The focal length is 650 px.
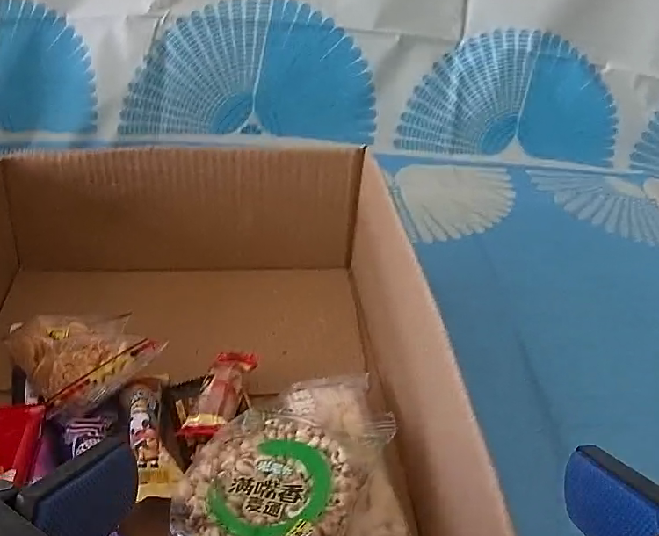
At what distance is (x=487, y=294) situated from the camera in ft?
1.759

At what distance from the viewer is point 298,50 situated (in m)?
0.674

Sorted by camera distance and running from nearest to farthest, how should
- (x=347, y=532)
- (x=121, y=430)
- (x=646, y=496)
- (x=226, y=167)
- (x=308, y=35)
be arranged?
(x=646, y=496)
(x=347, y=532)
(x=121, y=430)
(x=226, y=167)
(x=308, y=35)

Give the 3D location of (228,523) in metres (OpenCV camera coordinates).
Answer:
(-0.044, 0.109, 0.265)

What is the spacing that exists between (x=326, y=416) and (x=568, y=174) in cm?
52.1

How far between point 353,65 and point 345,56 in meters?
0.013

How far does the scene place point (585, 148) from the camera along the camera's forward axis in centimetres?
74.5

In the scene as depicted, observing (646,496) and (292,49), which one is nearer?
(646,496)

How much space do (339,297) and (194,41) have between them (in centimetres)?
34.6

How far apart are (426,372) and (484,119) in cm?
48.7

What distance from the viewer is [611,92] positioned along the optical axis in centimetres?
72.1

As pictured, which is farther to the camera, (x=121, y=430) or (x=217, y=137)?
(x=217, y=137)

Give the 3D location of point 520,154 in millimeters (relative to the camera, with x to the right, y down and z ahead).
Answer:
(223, -135, 742)

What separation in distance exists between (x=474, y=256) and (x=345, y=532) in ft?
1.180

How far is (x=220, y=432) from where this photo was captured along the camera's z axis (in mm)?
317

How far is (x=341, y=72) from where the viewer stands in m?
0.689

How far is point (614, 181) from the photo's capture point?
2.398 feet

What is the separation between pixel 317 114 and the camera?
70.4 centimetres

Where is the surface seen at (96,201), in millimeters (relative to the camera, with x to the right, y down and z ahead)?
(-171, -50, 462)

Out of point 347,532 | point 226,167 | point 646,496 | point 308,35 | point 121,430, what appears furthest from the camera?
point 308,35

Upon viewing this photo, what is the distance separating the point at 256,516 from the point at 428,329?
11.9cm

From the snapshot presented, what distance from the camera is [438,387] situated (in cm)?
29.1
